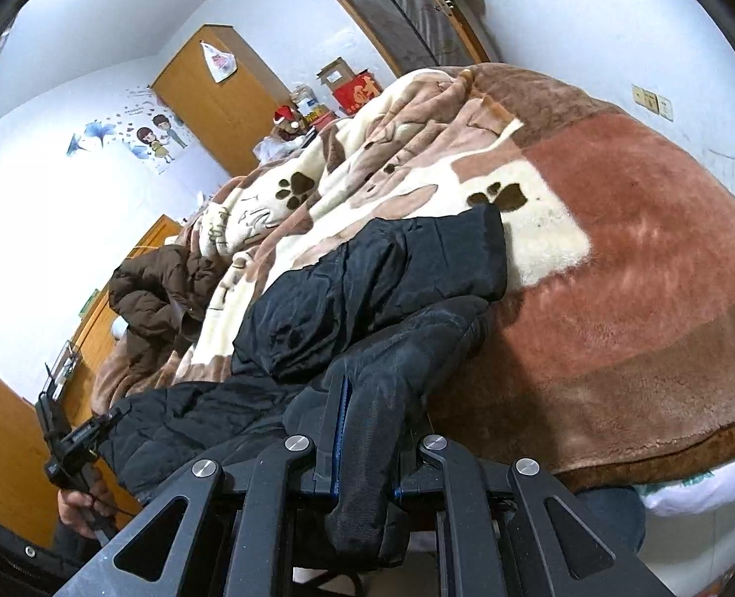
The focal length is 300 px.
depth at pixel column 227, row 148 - 2.3 m
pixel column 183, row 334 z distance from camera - 0.8 m
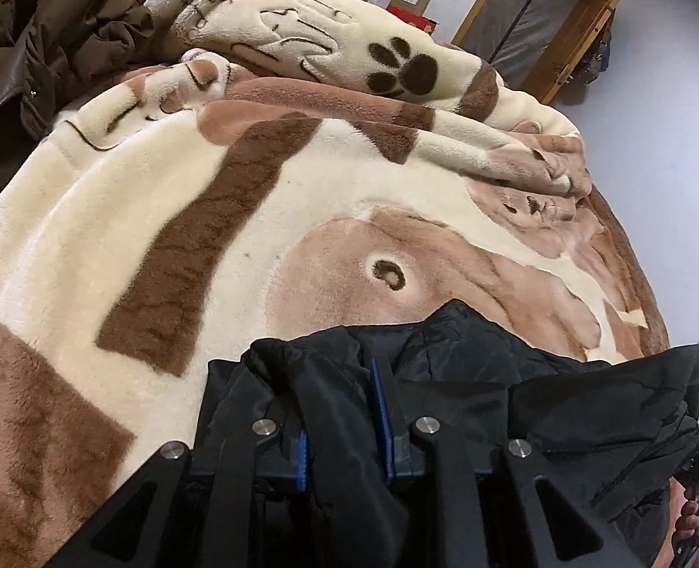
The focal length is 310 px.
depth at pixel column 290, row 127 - 0.3 m
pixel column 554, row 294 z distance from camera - 0.3 m
